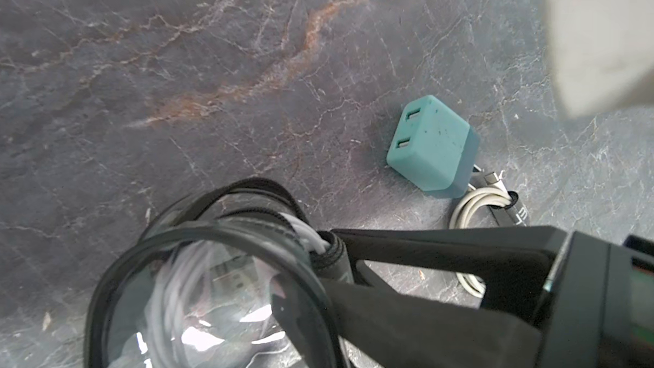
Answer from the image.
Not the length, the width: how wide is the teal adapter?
approximately 51 mm
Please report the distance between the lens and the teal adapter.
approximately 200 mm
